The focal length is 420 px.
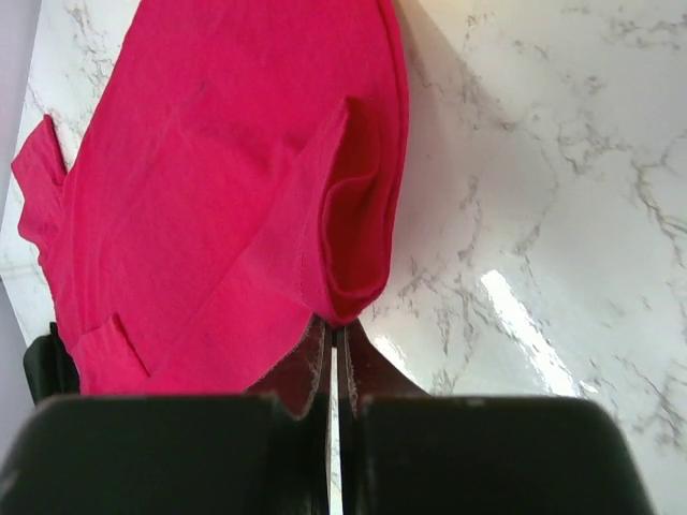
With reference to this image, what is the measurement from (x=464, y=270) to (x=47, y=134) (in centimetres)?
54.3

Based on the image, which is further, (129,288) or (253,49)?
(129,288)

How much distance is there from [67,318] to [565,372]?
60.4 cm

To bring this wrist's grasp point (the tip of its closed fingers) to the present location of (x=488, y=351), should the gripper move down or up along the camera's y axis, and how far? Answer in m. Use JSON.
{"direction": "down", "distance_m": 0.025}

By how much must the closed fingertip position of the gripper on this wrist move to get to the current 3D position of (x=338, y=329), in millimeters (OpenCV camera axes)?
(1, 0, -29)

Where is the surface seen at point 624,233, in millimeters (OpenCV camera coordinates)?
(109, -10, 160)

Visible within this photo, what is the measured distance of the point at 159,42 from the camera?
1.056 ft

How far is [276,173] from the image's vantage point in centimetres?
25.7

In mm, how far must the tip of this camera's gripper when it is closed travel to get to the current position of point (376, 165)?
83

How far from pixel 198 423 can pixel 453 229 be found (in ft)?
0.611

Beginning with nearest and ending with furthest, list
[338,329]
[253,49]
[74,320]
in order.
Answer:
[338,329] → [253,49] → [74,320]

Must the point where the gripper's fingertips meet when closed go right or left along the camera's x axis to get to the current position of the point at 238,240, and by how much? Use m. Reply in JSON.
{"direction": "left", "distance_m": 0.070}

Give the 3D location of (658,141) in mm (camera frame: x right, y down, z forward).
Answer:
(114, -42, 149)

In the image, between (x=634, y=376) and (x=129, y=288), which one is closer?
(x=634, y=376)

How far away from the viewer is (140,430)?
0.032m

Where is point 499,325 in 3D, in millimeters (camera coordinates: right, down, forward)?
(75, 32, 198)

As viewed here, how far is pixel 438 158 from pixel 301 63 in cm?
9.8

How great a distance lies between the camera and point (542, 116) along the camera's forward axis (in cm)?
17.1

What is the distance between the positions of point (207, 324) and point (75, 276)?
0.935ft

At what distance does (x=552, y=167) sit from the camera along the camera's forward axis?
0.172 meters

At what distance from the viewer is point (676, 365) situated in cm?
15.7

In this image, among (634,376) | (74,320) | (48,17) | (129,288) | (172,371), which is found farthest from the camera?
(74,320)

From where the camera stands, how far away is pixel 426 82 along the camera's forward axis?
200 millimetres

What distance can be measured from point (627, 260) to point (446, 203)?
7.9 cm

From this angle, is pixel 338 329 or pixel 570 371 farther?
pixel 570 371

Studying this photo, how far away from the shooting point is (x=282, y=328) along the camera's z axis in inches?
10.50

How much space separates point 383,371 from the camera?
0.292ft
